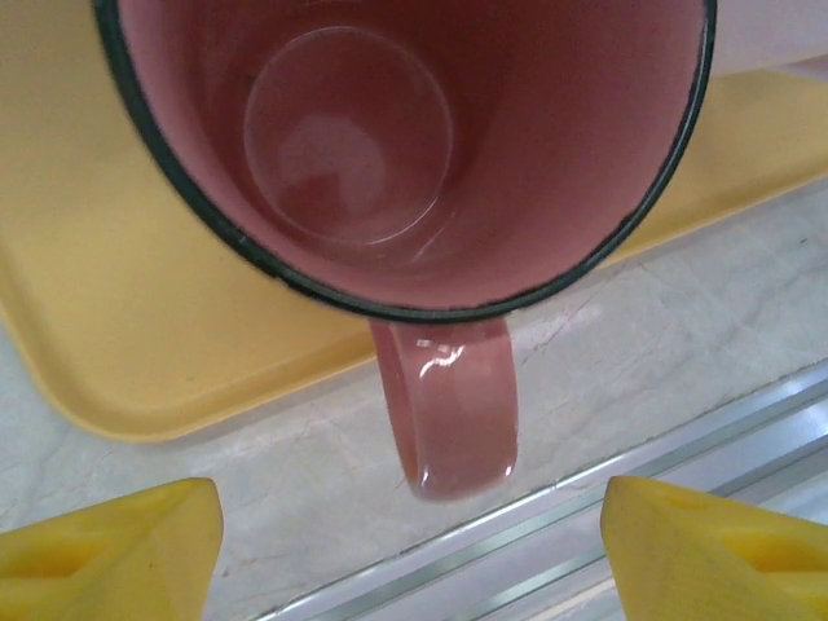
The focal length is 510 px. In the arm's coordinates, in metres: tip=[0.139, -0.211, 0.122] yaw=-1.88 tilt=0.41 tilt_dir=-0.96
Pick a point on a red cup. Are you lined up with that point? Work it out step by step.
Red cup: at (430, 164)
Spot straight below the gripper: (342, 376)
Offset right in the picture ≈ 0.031 m
Offset up in the picture ≈ 0.075 m
Picture right, in the arm's axes = (cos(yaw), sin(yaw)) = (cos(-1.88), sin(-1.88)) = (-0.304, -0.953)
Picture up, in the arm's axes = (-sin(yaw), cos(yaw)) = (0.953, -0.304)
Move = offset right · picture right + offset up · picture up = 0.031 · (-0.304, -0.953) + 0.075 · (0.953, -0.304) = (0.062, -0.052) m
Goal = tip + move = (0.139, -0.211) + (0.062, -0.052) = (0.201, -0.263) m
Length of the move = √(0.062² + (-0.052)²) = 0.081 m
Lined up (within 0.02 m)? 0.081 ≥ 0.02, so no
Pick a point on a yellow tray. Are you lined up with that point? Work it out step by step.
Yellow tray: at (150, 335)
Spot straight below the gripper: (342, 376)
Offset right in the picture ≈ -0.065 m
Offset up in the picture ≈ 0.017 m
Picture right, in the arm's axes = (cos(yaw), sin(yaw)) = (cos(-1.88), sin(-1.88)) = (-0.304, -0.953)
Picture up, in the arm's axes = (-sin(yaw), cos(yaw)) = (0.953, -0.304)
Move = offset right · picture right + offset up · picture up = -0.065 · (-0.304, -0.953) + 0.017 · (0.953, -0.304) = (0.036, 0.057) m
Goal = tip + move = (0.139, -0.211) + (0.036, 0.057) = (0.175, -0.154) m
Length of the move = √(0.036² + 0.057²) = 0.067 m
Lined up (within 0.02 m)? 0.067 ≥ 0.02, so no
